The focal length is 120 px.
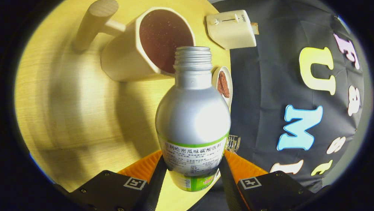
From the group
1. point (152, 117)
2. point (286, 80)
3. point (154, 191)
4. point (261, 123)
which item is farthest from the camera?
point (261, 123)

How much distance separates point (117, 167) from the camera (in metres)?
0.15

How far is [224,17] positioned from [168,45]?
34.4cm

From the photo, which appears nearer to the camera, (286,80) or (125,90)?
(125,90)

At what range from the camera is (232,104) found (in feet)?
2.28

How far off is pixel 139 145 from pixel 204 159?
0.451 ft

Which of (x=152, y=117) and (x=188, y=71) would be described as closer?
(x=188, y=71)

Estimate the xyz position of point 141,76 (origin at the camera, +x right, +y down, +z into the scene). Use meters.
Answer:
(-0.046, -0.033, 0.114)

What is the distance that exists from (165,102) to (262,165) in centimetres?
87.4

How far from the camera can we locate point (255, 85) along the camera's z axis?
0.61 m

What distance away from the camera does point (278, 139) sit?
55.4 centimetres

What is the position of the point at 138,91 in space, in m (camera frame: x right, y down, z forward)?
(-0.079, -0.024, 0.185)

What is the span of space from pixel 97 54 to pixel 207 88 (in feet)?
0.53

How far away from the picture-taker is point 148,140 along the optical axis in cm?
20.0

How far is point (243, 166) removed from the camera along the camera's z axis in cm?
9.3

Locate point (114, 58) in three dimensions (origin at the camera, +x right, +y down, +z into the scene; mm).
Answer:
(-75, -54, 102)

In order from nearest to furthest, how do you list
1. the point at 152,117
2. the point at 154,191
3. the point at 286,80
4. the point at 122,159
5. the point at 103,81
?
the point at 154,191 → the point at 103,81 → the point at 122,159 → the point at 152,117 → the point at 286,80

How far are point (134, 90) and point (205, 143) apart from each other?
149mm

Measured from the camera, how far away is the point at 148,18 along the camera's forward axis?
9.7 cm

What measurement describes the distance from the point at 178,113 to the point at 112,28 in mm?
100

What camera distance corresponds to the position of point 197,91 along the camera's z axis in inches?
3.26

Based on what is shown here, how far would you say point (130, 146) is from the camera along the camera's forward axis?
0.17 meters

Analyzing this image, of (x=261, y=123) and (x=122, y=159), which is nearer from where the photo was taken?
(x=122, y=159)
